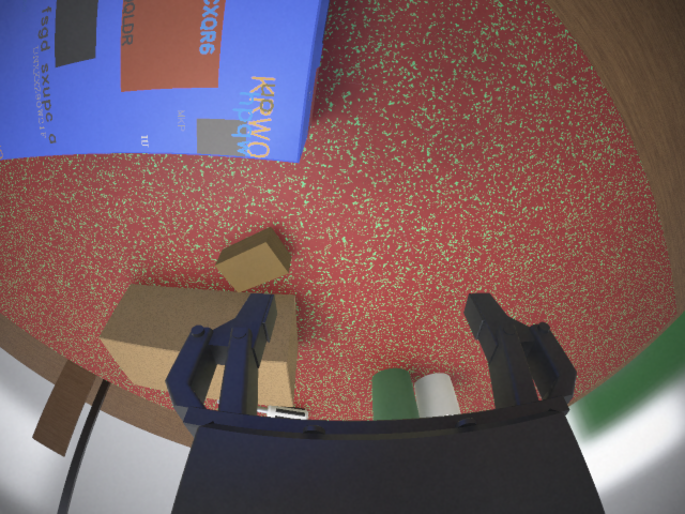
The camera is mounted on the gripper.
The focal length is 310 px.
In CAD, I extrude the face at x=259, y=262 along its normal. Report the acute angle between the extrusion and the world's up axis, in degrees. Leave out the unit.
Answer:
0
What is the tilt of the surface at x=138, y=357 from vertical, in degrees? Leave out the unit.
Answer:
90
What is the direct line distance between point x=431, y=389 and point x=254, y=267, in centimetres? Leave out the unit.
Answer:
24.7
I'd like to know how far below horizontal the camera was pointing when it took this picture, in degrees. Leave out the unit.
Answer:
53
